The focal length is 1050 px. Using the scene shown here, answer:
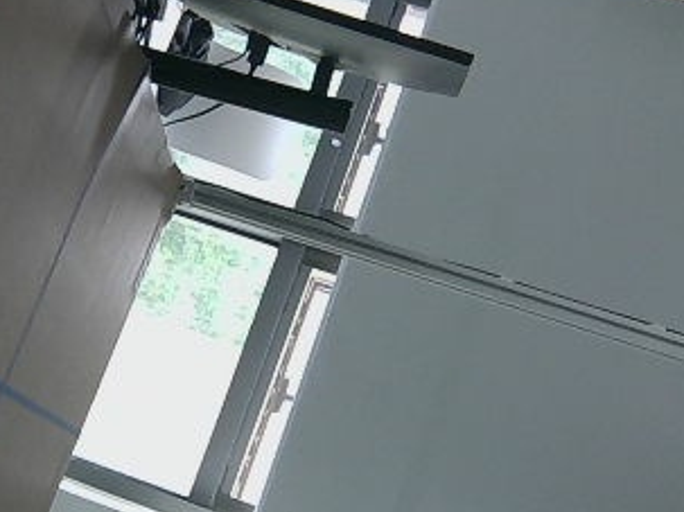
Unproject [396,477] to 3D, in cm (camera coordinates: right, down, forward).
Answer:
(12.6, 52.0, 248.3)

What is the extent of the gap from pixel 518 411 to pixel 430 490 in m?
0.277

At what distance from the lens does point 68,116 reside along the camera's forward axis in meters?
0.964

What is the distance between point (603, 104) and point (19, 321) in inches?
77.77

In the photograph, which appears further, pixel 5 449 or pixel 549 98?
pixel 549 98

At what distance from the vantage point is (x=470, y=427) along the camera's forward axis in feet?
8.233

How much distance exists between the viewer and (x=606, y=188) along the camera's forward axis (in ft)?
8.675

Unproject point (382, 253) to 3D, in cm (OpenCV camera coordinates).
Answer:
(5.6, -0.3, 151.2)

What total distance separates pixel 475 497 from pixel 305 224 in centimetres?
120.2

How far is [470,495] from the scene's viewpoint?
248.1 cm

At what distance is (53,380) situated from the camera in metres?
1.169

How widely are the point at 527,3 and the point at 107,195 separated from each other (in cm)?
182.1

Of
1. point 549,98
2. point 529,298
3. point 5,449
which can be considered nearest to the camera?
point 5,449

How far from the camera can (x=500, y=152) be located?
2655 mm

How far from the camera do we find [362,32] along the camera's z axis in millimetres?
985

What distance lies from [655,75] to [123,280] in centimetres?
177.9

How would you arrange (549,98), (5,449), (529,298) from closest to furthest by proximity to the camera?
(5,449)
(529,298)
(549,98)

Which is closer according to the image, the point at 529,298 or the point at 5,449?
the point at 5,449

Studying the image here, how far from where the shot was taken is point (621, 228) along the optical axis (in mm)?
2626

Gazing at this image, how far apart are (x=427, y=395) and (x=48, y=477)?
4.486 feet

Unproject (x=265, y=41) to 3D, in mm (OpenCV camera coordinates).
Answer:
(-87, -242, 1196)

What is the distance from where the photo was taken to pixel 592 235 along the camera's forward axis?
262.0 cm
